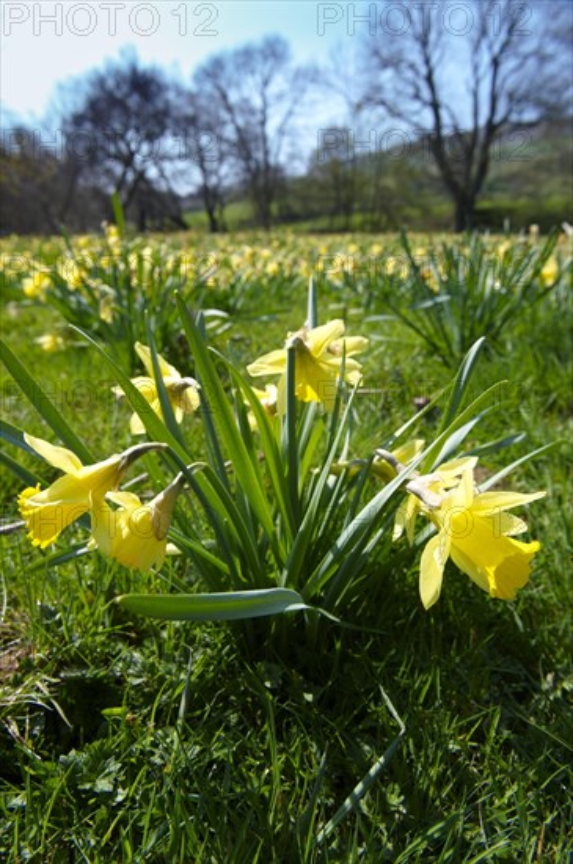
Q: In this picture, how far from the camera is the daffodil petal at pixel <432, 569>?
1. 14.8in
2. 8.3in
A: 1.
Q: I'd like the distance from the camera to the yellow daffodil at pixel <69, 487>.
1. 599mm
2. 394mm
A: 2.
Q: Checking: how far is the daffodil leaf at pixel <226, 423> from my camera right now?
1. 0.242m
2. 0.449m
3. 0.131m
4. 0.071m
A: 2.
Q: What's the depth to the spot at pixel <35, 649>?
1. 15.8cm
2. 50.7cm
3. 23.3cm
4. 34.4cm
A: 2.
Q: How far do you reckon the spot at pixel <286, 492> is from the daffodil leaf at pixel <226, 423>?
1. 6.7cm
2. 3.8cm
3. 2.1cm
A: 1.
